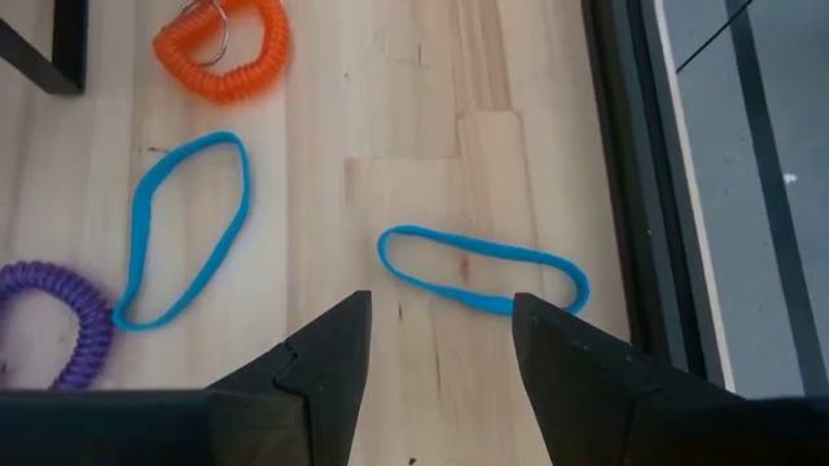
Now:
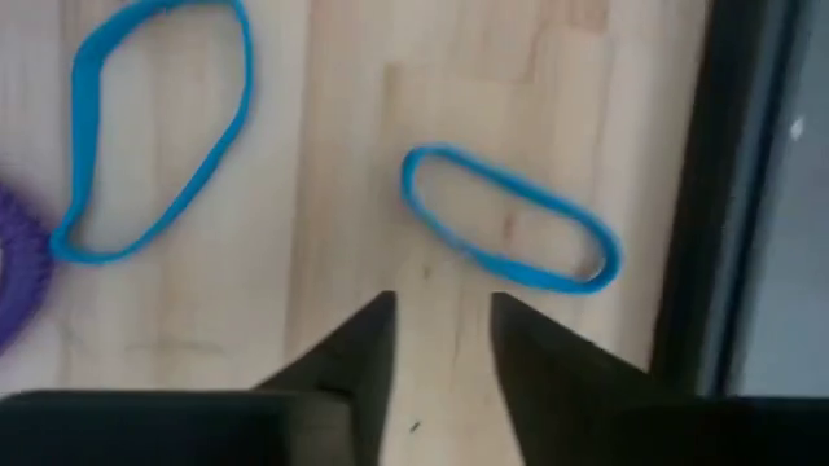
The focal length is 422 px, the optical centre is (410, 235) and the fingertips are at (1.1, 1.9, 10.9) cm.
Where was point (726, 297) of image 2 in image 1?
[677, 309]
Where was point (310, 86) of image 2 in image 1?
[290, 184]
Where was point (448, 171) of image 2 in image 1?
[407, 235]
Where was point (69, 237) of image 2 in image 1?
[125, 312]
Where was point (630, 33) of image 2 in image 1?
[533, 106]
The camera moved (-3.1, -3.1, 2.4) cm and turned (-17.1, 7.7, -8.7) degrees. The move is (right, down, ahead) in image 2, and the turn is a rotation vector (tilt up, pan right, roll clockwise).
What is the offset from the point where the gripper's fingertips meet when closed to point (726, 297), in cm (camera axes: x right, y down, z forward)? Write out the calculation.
In image 1: (677, 309)
Lens distortion: small
With the camera's turn undone = (677, 309) rotated by (17.1, -7.7, 8.7) degrees = (596, 214)
Shift in x = 596 - 726 = -130 px
Pixels from centre = 596 - 410 = 186 px
Depth = (focal length × move right - pixels from centre × move ahead) / shift = (422 × (-3.1) - 186 × 2.4) / (-130) = (-1308.2 - 446.4) / (-130) = -1754.6 / (-130) = 13.5 cm
Right of the camera = (x - centre x) × depth / focal length = (726 - 410) × 13.5 / 422 = 10.1 cm
Down from the camera = (y - centre y) × depth / focal length = (297 - 235) × 13.5 / 422 = 2.0 cm
Offset = (right, down, depth) - fingertips = (10.1, 2.0, 13.5) - (1.1, 1.9, 10.9) = (9.0, 0.1, 2.6) cm
If I closed now, would that point be between the fingertips? no
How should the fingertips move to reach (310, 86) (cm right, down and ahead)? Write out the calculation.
In image 1: (290, 184)
Lens distortion: small
With the camera's turn undone = (290, 184) rotated by (17.1, -7.7, 8.7) degrees = (232, 15)
Shift in x = 232 - 310 = -78 px
Pixels from centre = 232 - 410 = -178 px
Depth = (focal length × move right - pixels from centre × move ahead) / shift = (422 × (-3.1) - (-178) × 2.4) / (-78) = (-1308.2 - (-427.2)) / (-78) = -881 / (-78) = 11.3 cm
Right of the camera = (x - centre x) × depth / focal length = (310 - 410) × 11.3 / 422 = -2.7 cm
Down from the camera = (y - centre y) × depth / focal length = (86 - 235) × 11.3 / 422 = -4.0 cm
Offset = (right, down, depth) - fingertips = (-2.7, -4.0, 11.3) - (1.1, 1.9, 10.9) = (-3.8, -5.9, 0.4) cm
If I closed now, would that point be between the fingertips? no
